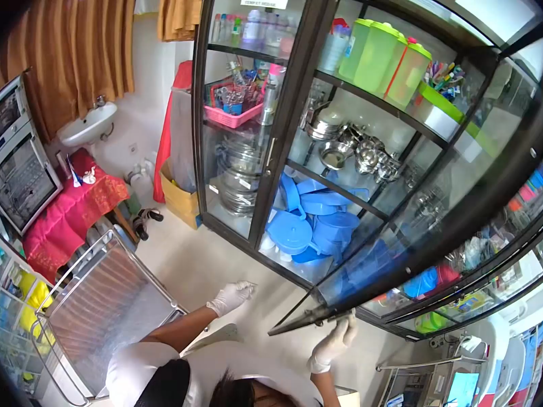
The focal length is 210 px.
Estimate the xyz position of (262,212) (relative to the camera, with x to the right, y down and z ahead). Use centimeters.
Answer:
(-4.3, 4.6, 105.3)

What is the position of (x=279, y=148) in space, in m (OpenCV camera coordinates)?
(0.027, -0.201, 0.747)

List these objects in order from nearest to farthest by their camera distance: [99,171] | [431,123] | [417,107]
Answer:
[431,123] < [417,107] < [99,171]

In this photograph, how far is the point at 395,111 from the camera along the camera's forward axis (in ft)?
1.584

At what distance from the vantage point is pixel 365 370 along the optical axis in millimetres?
1068

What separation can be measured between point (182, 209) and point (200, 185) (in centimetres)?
37.6

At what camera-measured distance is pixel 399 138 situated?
3.216 ft

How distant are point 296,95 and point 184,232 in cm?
143.5

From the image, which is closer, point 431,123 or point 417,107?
point 431,123

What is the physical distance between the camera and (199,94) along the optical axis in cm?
77.6

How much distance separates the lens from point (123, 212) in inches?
54.26

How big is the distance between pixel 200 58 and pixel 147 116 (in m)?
1.067

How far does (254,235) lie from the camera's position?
128.9cm

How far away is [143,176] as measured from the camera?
1.562m

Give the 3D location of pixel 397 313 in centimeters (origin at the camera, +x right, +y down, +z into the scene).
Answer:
(82.8, 73.7, 106.2)

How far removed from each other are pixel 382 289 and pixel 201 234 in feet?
5.205

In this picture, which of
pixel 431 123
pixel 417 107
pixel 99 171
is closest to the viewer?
pixel 431 123

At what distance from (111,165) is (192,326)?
1.523 m

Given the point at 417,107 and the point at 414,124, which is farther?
the point at 417,107

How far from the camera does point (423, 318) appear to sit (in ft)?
3.351

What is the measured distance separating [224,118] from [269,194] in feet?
1.317

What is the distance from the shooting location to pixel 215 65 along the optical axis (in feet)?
4.076
